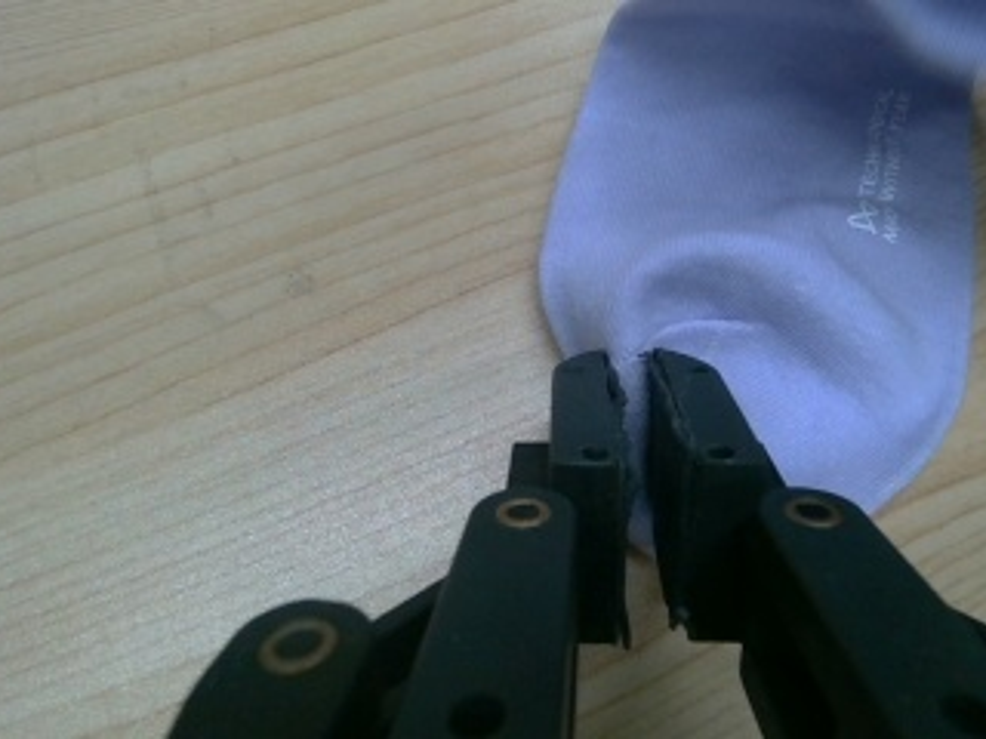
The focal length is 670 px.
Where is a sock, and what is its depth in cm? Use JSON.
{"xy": [759, 247], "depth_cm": 10.0}
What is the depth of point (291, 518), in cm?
10.4
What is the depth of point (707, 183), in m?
0.112
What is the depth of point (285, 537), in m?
0.103
